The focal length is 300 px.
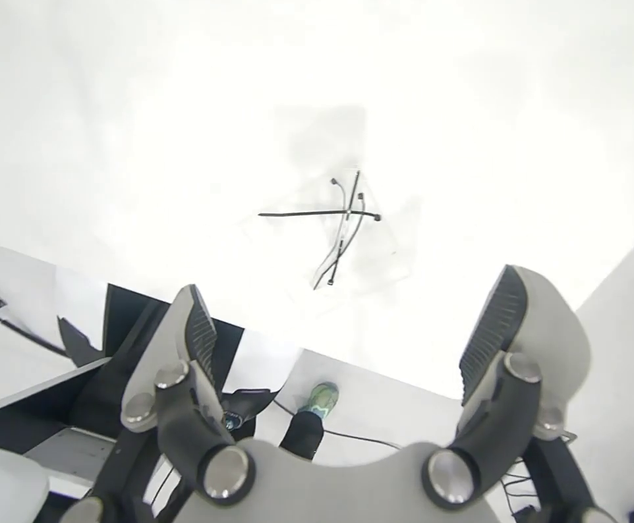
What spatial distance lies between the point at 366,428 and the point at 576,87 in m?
1.42

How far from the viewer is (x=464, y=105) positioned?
7.63 inches

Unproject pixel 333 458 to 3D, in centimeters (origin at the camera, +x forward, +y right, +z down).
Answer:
(141.5, 8.5, 96.9)

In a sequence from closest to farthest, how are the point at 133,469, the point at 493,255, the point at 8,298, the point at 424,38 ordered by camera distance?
the point at 133,469 → the point at 424,38 → the point at 493,255 → the point at 8,298

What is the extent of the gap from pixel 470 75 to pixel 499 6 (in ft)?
0.12

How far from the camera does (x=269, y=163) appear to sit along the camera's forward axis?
0.23 m

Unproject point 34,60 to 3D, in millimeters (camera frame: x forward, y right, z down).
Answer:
(224, -194, -139)

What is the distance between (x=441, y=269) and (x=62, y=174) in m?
0.32

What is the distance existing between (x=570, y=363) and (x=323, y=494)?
7.0 centimetres

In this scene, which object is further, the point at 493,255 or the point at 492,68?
the point at 493,255

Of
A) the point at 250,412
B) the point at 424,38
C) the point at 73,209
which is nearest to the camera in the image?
the point at 424,38

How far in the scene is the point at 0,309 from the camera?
125.3 cm

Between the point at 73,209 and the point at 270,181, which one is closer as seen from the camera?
the point at 270,181

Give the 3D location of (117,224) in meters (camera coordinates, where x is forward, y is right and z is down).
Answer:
(0.269, -0.170, -0.032)

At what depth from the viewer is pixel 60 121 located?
0.24 metres

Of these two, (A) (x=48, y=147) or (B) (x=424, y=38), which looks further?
(A) (x=48, y=147)

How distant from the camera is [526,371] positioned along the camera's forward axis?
0.07 metres

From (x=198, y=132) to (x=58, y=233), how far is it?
0.539ft

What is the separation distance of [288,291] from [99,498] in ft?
0.68

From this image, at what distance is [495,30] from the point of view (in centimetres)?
17.5

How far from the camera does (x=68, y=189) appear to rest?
10.28 inches

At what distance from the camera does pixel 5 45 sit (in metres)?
0.22

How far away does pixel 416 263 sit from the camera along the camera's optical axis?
0.805 feet
